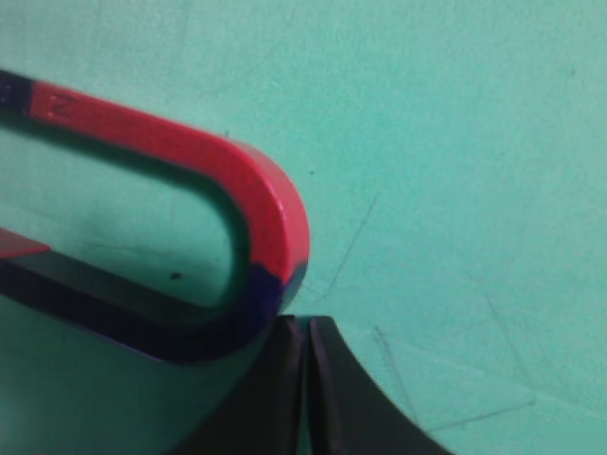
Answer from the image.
Find which of the surface at 562,437 and the surface at 233,411 lies farther from the camera.
Answer:
The surface at 562,437 is deeper.
Is the surface at 511,427 at less than 3 inches from the camera? Write 1 for yes and 0 for no.
Answer:
0
Give me the range from the camera to the surface at 377,441.
Answer:
It's about 2.6 inches away.
Please tell me the depth of the surface at 360,400 as seen from the camera.
Answer:
Maybe 3.0 inches.
Which of these is closer to the viewer: the surface at 1,187 or the surface at 217,435?
Answer:
The surface at 217,435 is closer.
